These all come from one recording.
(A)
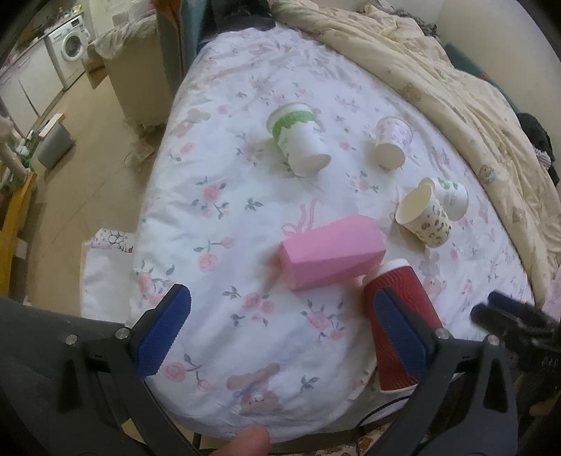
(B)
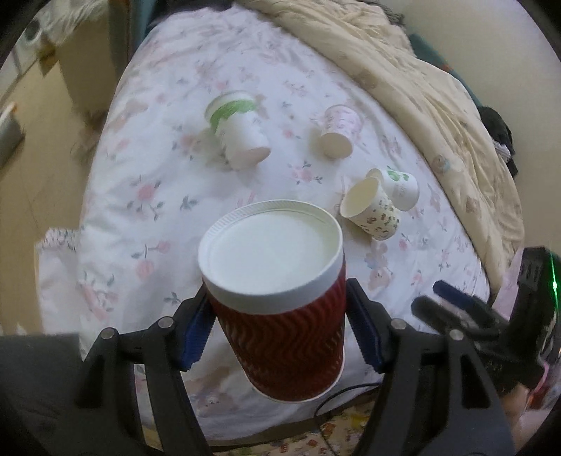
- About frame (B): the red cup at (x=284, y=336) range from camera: 8.0 cm
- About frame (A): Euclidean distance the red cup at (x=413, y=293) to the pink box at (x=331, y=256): 9.3 cm
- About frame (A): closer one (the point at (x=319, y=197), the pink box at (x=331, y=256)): the pink box at (x=331, y=256)
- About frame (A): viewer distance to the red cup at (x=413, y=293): 17.3 cm
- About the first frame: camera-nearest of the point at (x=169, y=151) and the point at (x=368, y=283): the point at (x=368, y=283)
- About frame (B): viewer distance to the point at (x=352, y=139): 28.8 cm
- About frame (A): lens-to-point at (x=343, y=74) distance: 43.3 cm
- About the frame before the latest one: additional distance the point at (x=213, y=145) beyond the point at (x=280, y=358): 8.0 cm
